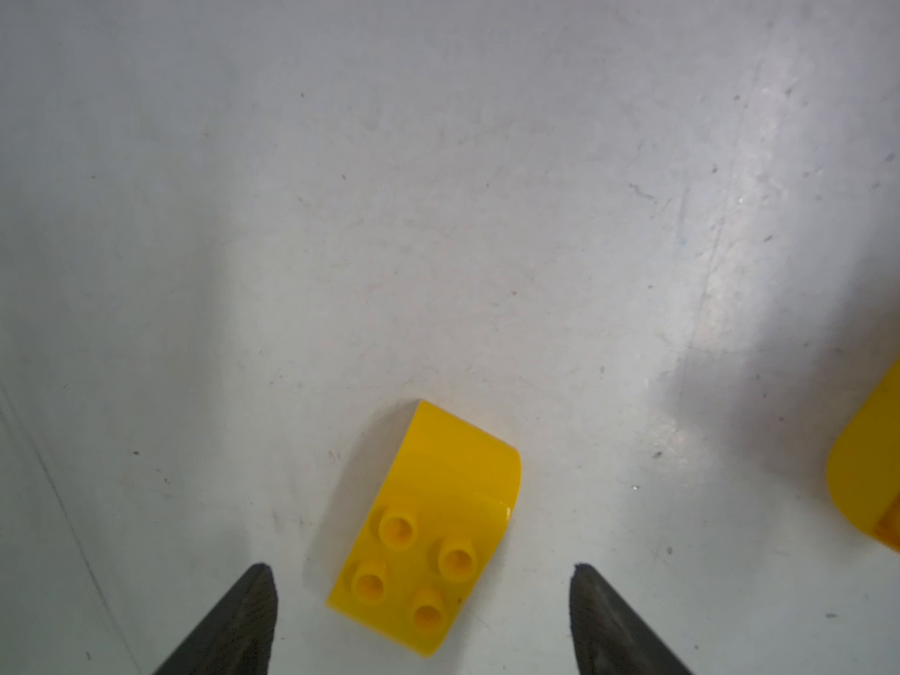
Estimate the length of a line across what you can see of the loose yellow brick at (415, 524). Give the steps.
True size ≈ 3.0 cm
Edge pixels: (373, 505), (490, 560)
Size in pixels = √((490 - 373)² + (560 - 505)²) = 129 px
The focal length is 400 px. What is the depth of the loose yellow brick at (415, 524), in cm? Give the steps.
Depth = focal length · true size / size in pixels = 400 · 3.0 / 129 = 9.3 cm
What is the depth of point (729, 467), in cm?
10.7
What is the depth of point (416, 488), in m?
0.094
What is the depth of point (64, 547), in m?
0.124
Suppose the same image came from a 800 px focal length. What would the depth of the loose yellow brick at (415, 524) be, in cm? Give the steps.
Depth = focal length · true size / size in pixels = 800 · 3.0 / 129 = 18.6 cm
